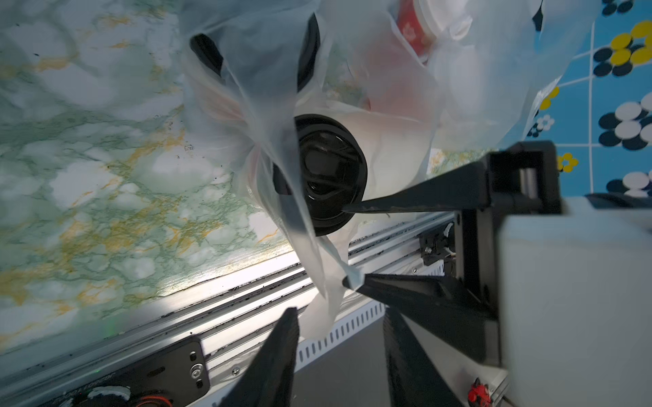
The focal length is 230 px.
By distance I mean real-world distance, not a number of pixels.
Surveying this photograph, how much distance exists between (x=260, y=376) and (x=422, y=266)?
1.669ft

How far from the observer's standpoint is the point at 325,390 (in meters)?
0.39

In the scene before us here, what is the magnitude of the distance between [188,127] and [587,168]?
2.772 feet

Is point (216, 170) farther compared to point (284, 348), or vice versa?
point (216, 170)

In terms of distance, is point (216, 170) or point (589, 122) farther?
point (589, 122)

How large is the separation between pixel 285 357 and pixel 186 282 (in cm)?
26.9

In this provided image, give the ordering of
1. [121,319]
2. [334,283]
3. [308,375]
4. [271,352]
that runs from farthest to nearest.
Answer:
[308,375] → [121,319] → [334,283] → [271,352]

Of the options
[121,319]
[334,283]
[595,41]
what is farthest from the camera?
[595,41]

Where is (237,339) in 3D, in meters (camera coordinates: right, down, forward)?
(-0.136, 0.192, 0.314)

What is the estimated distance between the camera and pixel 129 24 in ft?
0.80

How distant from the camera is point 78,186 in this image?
23.0 cm

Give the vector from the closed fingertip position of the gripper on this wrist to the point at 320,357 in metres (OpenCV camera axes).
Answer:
(-0.026, 0.211, 0.286)

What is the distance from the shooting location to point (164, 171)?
265 millimetres

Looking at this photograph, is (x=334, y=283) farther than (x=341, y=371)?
No

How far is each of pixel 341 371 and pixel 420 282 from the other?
35.1 centimetres

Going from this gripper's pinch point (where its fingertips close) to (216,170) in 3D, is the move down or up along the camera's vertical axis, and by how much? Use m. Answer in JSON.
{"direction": "up", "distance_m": 0.076}

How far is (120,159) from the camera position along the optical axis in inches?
9.64

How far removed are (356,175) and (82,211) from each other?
28.2 centimetres

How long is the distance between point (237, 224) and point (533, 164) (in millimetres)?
308

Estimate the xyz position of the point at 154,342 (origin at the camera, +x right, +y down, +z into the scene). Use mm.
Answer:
(-212, 165, 266)

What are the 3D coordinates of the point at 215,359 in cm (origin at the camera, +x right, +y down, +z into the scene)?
(-15.9, 20.7, 30.0)

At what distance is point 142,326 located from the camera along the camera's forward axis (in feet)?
0.85

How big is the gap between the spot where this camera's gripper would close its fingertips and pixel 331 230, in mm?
82

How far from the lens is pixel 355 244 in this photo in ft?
1.36

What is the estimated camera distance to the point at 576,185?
1.907 ft

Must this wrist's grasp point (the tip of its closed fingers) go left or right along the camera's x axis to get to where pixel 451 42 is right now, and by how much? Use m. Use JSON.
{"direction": "right", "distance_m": 0.122}

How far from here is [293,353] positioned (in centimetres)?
9.1
